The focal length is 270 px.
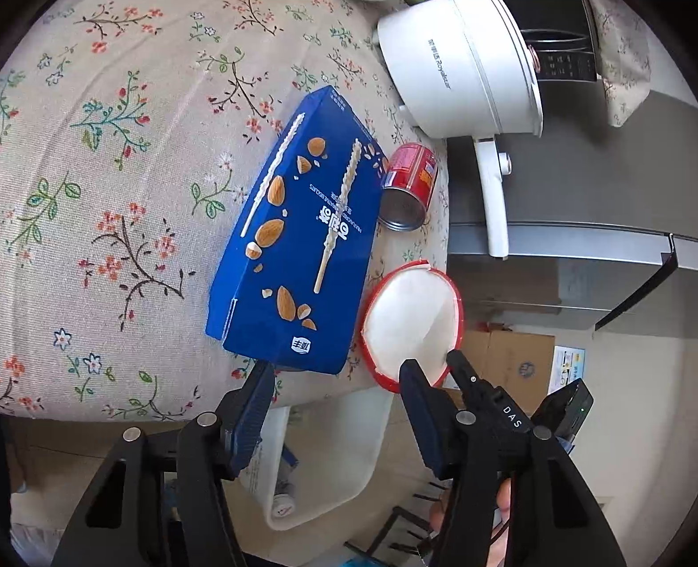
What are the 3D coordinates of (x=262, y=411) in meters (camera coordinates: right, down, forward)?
(-0.032, 0.048, 0.090)

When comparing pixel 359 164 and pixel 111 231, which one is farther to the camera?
pixel 359 164

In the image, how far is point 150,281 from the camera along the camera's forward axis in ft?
0.323

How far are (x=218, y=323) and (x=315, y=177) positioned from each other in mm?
94

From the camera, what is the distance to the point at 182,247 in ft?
0.363

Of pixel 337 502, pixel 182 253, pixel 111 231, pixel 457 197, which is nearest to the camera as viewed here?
pixel 111 231

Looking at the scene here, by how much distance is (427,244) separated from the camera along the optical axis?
1.176 ft

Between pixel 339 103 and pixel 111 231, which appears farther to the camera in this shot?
pixel 339 103

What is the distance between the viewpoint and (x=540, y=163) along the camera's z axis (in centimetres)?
46.3

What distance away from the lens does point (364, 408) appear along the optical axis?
1.353 feet

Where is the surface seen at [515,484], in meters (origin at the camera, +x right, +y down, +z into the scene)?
(0.048, 0.056, 0.050)

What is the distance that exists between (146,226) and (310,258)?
87 mm

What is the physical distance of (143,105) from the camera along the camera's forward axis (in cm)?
8.2

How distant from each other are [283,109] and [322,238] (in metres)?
0.096

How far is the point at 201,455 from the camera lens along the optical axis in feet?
0.182

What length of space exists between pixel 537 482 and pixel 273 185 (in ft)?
0.516

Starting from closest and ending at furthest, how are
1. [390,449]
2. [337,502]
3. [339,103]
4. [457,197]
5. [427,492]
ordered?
1. [339,103]
2. [337,502]
3. [457,197]
4. [390,449]
5. [427,492]

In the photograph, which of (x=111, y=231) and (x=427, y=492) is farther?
(x=427, y=492)

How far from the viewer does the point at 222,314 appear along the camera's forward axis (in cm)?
11.3

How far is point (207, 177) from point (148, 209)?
0.036 m

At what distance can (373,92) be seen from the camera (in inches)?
9.56

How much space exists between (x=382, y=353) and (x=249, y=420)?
16.7cm

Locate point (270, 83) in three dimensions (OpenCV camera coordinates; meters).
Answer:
(-0.051, -0.135, 0.140)
